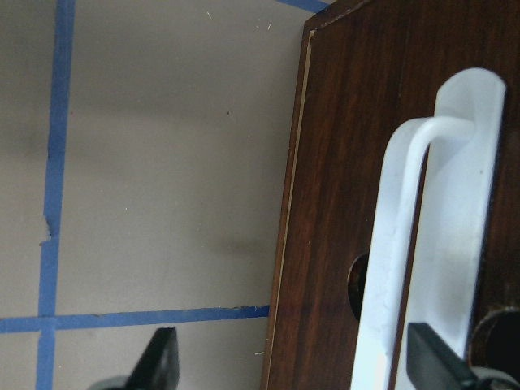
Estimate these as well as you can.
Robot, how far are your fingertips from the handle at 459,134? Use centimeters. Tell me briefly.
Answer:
The handle at 459,134 lies roughly 10.5 cm from the fingertips.
